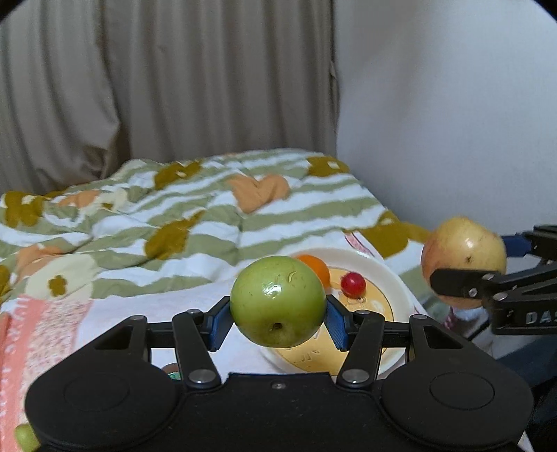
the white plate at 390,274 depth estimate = 12.5 in
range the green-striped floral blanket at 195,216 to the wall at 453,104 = 34.4 in
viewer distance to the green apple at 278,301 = 4.7 in
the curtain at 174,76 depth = 38.6 in
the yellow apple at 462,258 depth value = 5.5 in
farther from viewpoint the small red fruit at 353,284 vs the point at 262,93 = The point at 262,93
